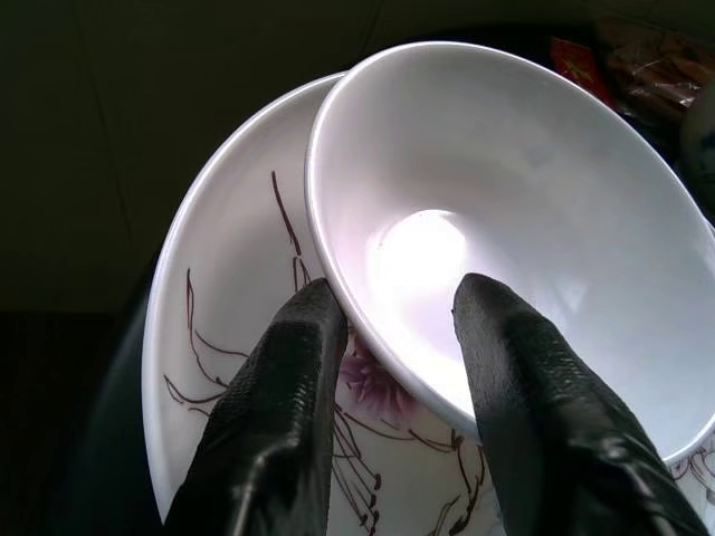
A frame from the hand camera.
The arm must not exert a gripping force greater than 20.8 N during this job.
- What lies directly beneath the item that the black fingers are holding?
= A white dish with a floral design
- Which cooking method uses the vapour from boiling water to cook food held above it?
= Steaming
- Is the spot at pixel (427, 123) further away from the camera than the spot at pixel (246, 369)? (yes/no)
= yes
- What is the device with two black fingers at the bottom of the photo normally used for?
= It is normally used for grasping and moving objects.
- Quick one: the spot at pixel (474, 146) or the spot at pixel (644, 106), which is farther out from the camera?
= spot at pixel (644, 106)
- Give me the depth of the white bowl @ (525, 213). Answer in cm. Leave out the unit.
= 16.6
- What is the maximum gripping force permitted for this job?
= The maximum permitted gripping force is 20.8 N.
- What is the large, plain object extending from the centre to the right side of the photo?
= A white bowl
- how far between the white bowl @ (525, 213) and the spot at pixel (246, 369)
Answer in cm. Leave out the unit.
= 12.9
